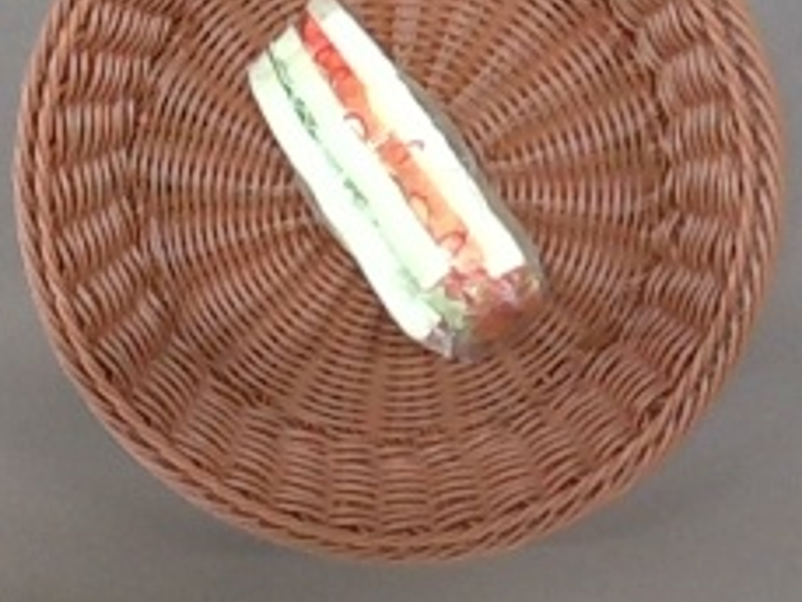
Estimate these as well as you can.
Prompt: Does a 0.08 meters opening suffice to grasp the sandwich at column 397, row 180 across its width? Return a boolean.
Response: true

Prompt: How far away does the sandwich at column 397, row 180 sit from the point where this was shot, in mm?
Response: about 474 millimeters

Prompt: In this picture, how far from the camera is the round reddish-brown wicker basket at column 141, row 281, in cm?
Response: about 56.9 centimeters

